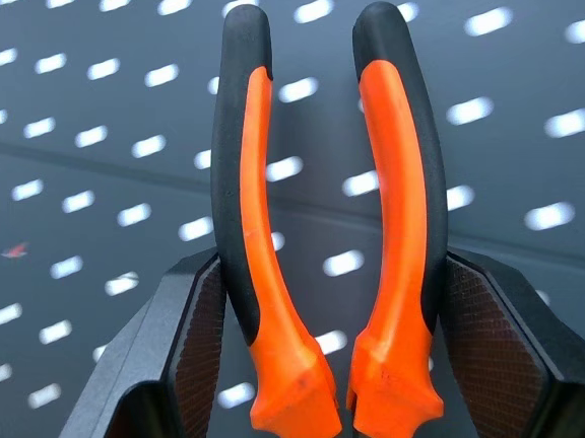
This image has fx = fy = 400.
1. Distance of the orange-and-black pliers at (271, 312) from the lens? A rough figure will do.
~83 millimeters
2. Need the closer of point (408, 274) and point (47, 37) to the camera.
point (408, 274)
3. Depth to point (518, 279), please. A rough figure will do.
~74 millimeters
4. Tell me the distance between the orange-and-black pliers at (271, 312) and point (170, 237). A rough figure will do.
~66 millimeters
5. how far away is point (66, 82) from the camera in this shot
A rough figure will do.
~150 millimeters
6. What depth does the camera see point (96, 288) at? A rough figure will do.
~139 millimeters
